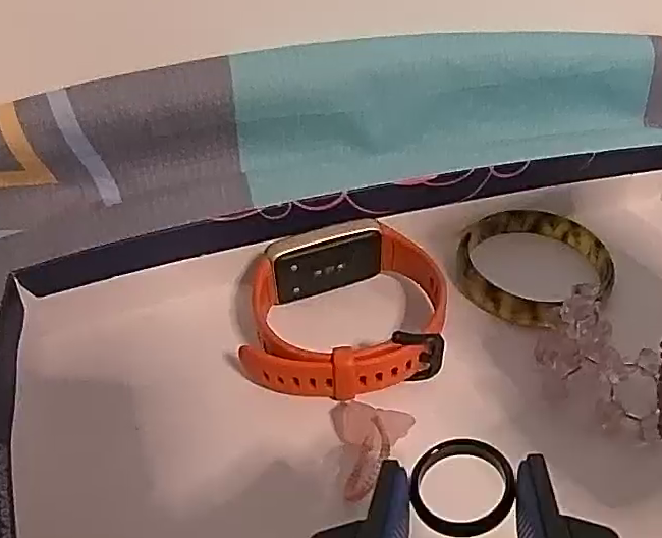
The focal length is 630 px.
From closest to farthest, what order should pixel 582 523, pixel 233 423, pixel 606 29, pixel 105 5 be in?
pixel 582 523 < pixel 233 423 < pixel 105 5 < pixel 606 29

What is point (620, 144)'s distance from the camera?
30.2 cm

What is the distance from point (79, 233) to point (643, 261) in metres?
0.25

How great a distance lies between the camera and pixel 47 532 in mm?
161

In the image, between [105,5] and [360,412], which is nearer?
[360,412]

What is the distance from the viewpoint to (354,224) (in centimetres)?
22.1

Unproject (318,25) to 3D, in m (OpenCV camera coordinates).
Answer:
(-0.011, -0.126, 0.310)

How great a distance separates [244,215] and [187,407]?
0.07m

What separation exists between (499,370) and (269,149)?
17.7 centimetres

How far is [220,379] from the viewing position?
20.2cm

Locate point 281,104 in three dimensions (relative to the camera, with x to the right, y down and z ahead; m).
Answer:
(-0.027, -0.083, 0.309)

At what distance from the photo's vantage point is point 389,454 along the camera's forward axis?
175mm

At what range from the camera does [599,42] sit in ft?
1.10

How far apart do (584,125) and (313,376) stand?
0.26 meters

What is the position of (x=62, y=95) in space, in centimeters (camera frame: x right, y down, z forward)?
(-13.7, -8.7, 28.5)

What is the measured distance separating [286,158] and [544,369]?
182 millimetres

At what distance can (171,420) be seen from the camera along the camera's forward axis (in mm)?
190

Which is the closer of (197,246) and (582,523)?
(582,523)

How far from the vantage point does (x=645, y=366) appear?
0.19 m

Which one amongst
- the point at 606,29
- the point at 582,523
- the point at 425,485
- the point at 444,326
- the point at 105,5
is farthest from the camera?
the point at 606,29

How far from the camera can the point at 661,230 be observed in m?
0.26

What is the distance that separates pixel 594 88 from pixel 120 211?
27.5 centimetres
